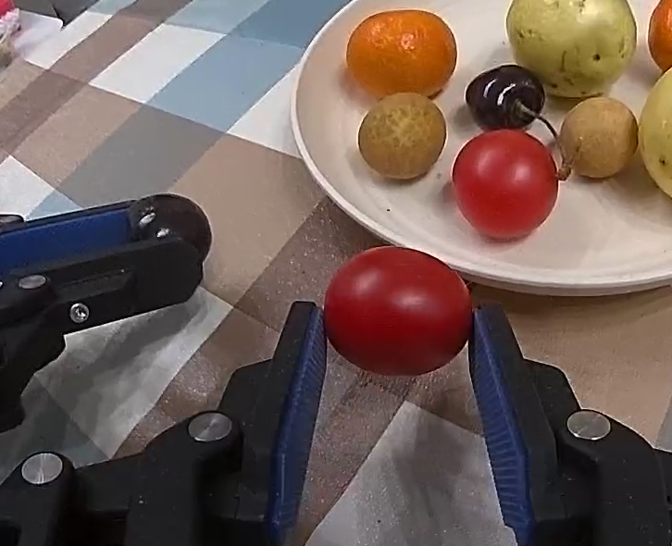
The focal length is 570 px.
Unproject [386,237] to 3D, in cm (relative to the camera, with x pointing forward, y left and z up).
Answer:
(16.6, -1.5, 1.0)

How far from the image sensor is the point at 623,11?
0.582ft

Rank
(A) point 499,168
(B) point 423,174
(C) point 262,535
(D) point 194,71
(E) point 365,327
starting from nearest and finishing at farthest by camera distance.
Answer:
(C) point 262,535, (E) point 365,327, (A) point 499,168, (B) point 423,174, (D) point 194,71

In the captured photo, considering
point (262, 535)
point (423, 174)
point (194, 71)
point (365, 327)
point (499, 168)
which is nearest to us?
point (262, 535)

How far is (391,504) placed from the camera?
0.151m

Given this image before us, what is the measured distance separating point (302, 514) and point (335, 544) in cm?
1.3

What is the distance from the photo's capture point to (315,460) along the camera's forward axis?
164 mm

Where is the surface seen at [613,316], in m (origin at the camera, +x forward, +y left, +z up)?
(0.165, -0.087, -0.016)

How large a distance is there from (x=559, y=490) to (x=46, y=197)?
28.5 centimetres

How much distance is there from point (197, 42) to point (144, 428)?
0.828 ft

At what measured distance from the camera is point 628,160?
0.178 metres

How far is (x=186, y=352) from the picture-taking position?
19.9 cm

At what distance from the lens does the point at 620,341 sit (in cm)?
16.0

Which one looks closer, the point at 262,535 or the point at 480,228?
the point at 262,535

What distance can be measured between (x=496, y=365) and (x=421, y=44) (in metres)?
0.160

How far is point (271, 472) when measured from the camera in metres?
0.079

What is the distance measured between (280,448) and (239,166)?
0.187m

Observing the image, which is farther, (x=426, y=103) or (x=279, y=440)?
(x=426, y=103)

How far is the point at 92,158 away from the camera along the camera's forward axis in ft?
0.938

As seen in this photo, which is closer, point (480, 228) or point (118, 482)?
point (118, 482)

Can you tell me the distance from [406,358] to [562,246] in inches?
3.27

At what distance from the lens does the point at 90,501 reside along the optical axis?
0.243 ft

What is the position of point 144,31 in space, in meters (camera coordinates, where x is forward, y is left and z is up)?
(0.366, 0.142, 0.167)
